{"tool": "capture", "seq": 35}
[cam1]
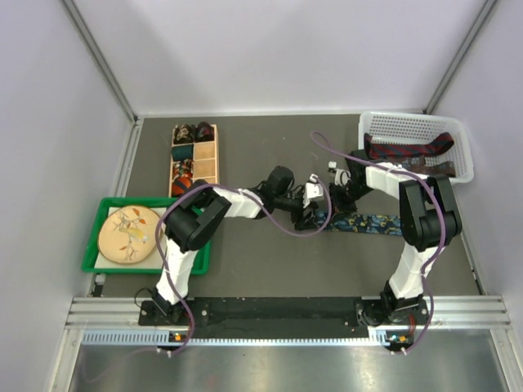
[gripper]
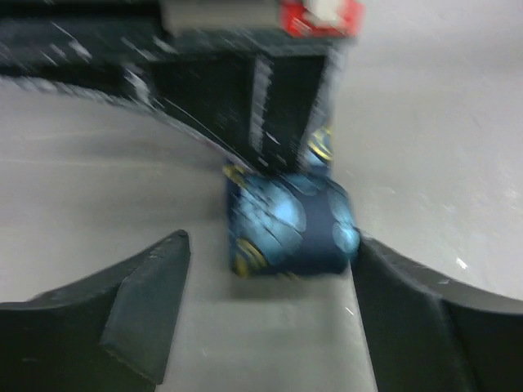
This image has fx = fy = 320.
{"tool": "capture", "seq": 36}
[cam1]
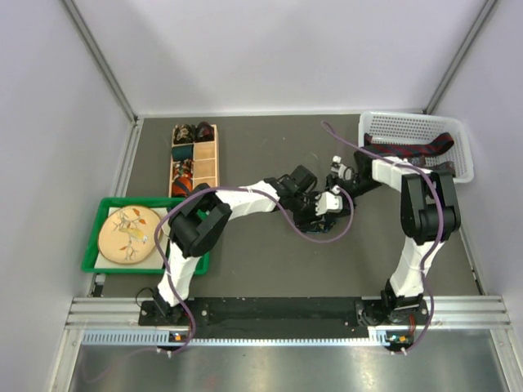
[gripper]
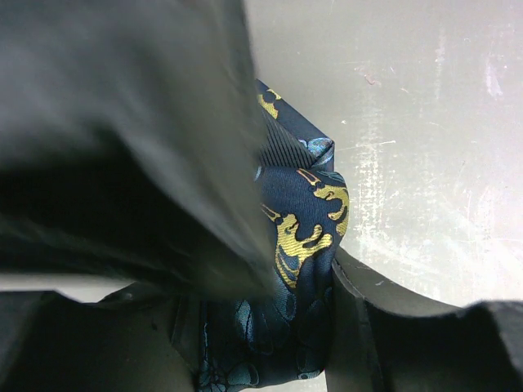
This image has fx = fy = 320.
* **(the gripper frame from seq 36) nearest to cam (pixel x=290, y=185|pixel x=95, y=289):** Pixel x=290, y=185.
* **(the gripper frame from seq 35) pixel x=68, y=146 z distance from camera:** 171mm.
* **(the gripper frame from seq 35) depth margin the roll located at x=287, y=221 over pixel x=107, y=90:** 37mm.
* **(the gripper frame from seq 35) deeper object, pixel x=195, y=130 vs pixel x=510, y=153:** Pixel x=510, y=153.
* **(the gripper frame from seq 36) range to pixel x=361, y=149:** 148mm.
